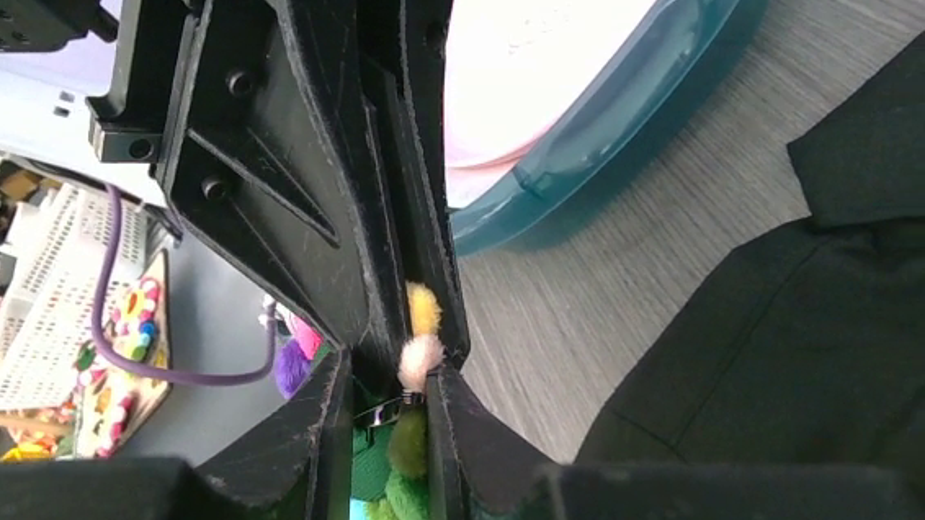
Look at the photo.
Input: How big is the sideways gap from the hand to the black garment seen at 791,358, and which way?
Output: right by 0.146 meters
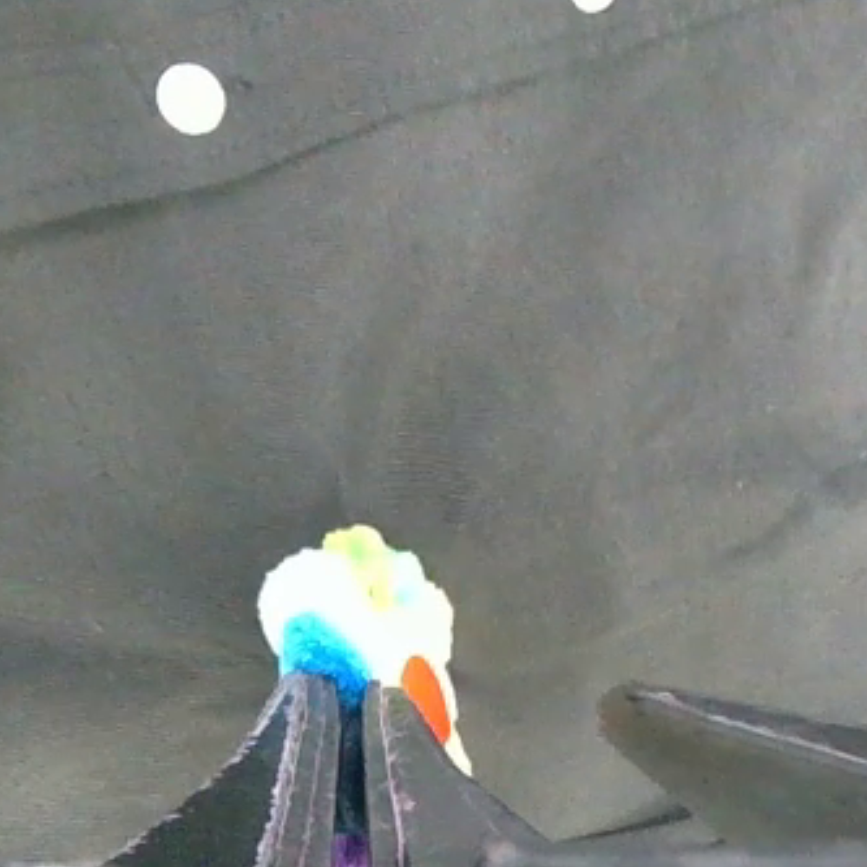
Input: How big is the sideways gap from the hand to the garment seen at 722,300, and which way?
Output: right by 0.087 meters
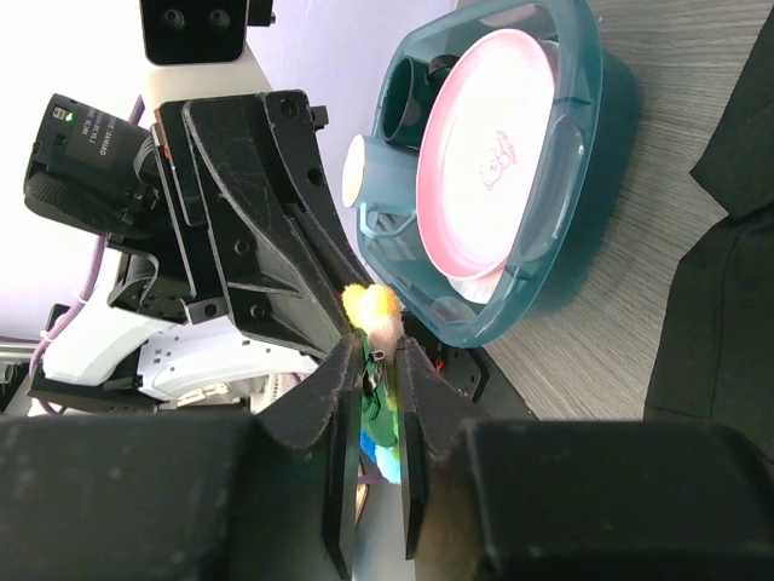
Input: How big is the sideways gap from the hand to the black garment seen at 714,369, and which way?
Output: right by 0.170 meters
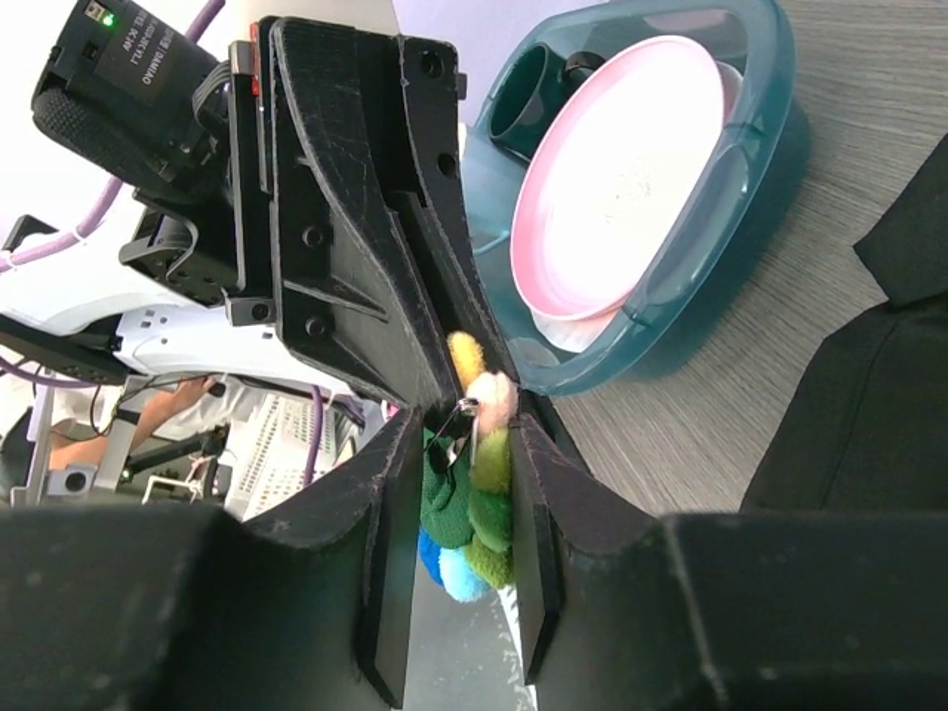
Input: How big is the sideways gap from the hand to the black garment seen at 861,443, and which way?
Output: right by 0.171 meters
